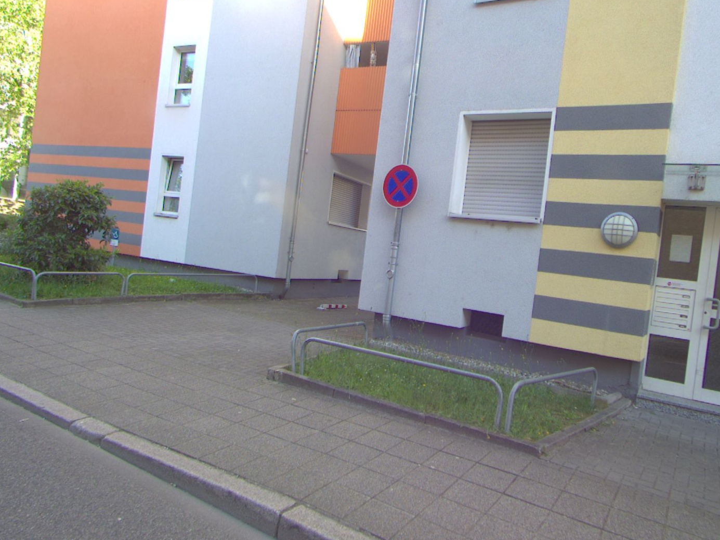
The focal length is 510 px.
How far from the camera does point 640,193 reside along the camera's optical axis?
5512mm

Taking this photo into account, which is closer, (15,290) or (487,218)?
(487,218)

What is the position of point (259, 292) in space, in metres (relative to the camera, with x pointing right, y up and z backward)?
(-2.36, -0.51, -12.40)

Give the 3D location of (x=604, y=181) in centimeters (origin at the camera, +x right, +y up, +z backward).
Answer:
(283, 99, -572)

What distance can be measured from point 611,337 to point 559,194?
1.73m

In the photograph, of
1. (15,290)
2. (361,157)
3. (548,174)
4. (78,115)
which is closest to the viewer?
(548,174)

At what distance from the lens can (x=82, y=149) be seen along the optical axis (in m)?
15.7

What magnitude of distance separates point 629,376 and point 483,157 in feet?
10.7

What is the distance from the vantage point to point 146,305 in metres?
9.55

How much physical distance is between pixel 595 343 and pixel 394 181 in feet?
10.9

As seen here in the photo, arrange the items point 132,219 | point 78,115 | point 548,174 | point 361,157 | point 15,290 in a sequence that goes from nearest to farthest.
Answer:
1. point 548,174
2. point 15,290
3. point 361,157
4. point 132,219
5. point 78,115

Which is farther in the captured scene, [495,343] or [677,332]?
[495,343]

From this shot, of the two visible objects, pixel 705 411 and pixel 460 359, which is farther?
pixel 460 359

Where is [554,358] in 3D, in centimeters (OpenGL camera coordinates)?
(239, -105, -613)

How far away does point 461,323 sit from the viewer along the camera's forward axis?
668 cm

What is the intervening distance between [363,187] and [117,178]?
22.5 ft

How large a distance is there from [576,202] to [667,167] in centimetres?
102

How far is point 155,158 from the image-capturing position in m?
14.1

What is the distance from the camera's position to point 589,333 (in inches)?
228

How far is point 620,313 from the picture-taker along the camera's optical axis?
5579mm

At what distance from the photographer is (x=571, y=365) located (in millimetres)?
6006

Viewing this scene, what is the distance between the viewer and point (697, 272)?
219 inches

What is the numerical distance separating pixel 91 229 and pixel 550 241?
8007 mm
